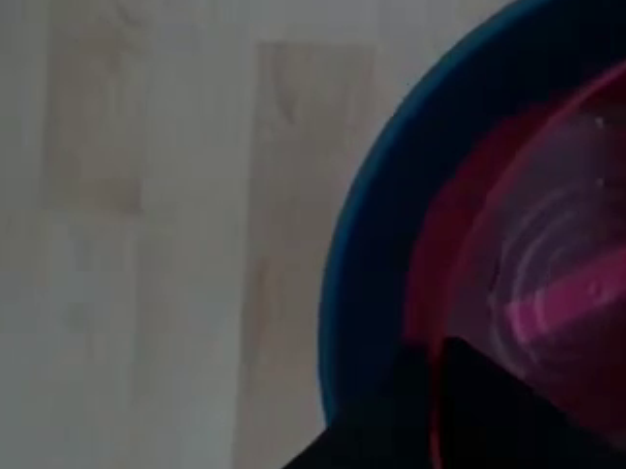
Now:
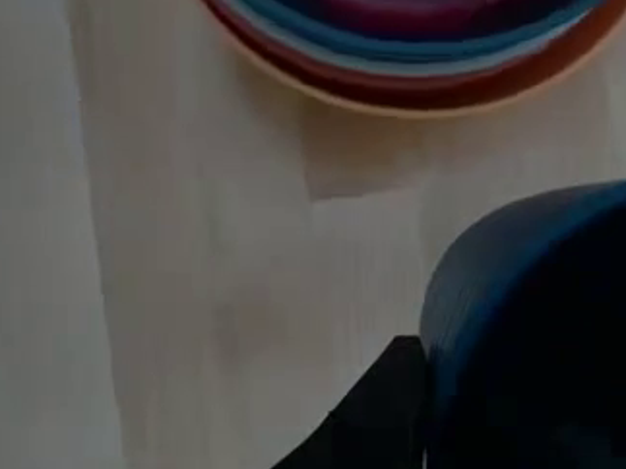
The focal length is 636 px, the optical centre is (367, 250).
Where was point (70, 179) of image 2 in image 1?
[209, 435]
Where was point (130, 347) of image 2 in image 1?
out of view
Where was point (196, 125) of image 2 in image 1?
hidden
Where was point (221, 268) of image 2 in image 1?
out of view
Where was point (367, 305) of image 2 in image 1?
out of view
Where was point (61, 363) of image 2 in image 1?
out of view
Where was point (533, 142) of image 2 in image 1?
out of view
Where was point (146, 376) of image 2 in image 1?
out of view
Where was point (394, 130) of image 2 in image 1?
out of view
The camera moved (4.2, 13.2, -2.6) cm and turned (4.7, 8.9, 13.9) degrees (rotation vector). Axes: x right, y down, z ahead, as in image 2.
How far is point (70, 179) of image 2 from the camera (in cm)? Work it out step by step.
In image 1: (209, 435)
Lens distortion: small
With the camera's turn undone = (209, 435) rotated by (-4.7, -8.9, -13.9) degrees = (154, 551)
Shift in y = 551 - 179 = 372 px
Pixels from centre = 551 - 250 = 301 px
Depth = (focal length * move down - pixels from centre * move ahead) / shift = (636 * 13.2 - 301 * (-2.6)) / 372 = (8395.2 - (-782.6)) / 372 = 9177.8 / 372 = 24.7 cm
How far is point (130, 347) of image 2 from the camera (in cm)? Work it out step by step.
In image 1: out of view, so can't triangulate
Depth by eye ~ 24.6 cm
